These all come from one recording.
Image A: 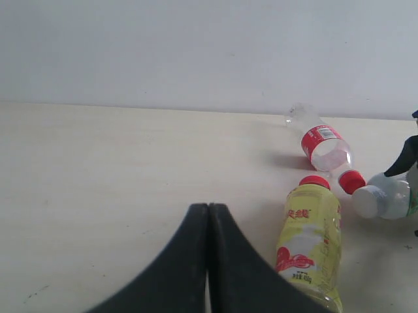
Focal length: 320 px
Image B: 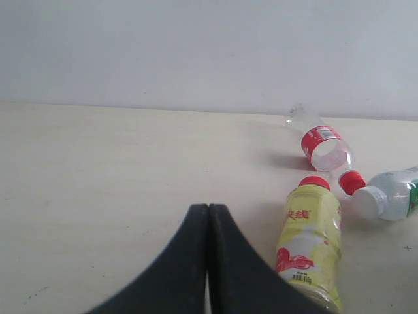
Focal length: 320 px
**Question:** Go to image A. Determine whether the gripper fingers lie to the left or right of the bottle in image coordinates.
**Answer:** Left

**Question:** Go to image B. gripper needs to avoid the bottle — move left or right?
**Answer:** Left

